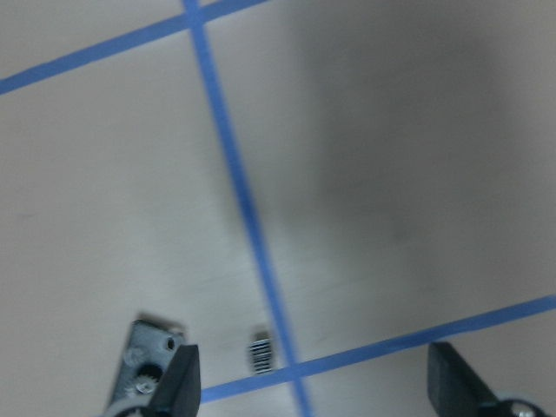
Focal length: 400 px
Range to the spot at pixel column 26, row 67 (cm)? 26.1cm
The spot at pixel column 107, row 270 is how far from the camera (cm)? 27.1cm
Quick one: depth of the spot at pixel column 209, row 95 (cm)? 25.8cm
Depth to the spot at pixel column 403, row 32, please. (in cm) 24.9cm
